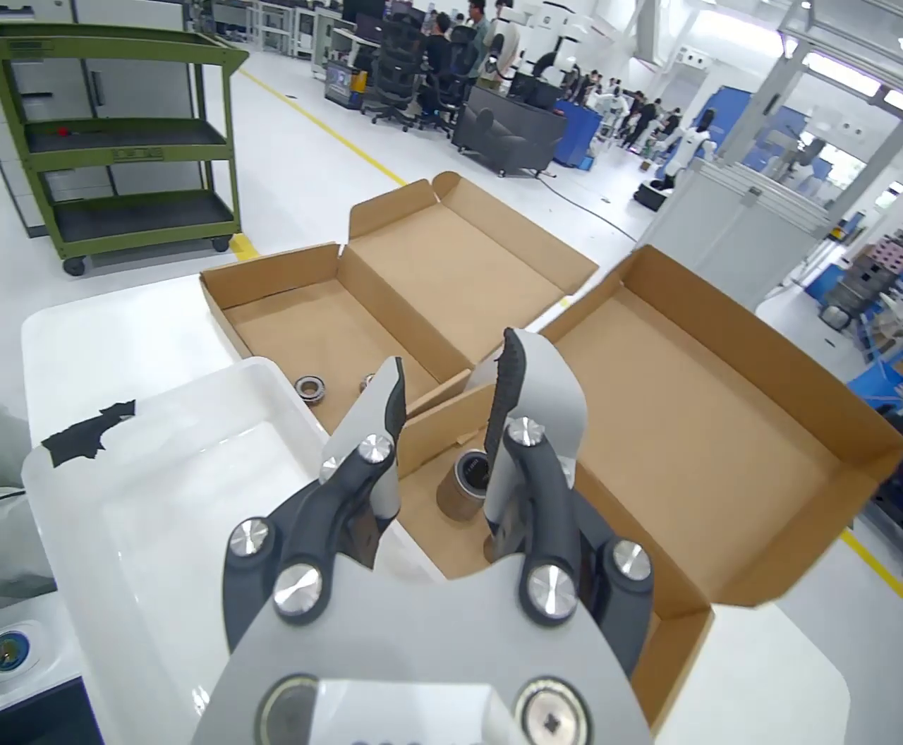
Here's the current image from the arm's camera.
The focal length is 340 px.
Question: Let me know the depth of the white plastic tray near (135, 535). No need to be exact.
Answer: 29 cm

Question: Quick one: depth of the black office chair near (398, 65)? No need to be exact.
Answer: 293 cm

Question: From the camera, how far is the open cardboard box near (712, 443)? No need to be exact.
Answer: 34 cm

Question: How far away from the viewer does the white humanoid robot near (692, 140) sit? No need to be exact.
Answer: 342 cm

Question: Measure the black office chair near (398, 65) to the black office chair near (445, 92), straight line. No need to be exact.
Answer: 53 cm

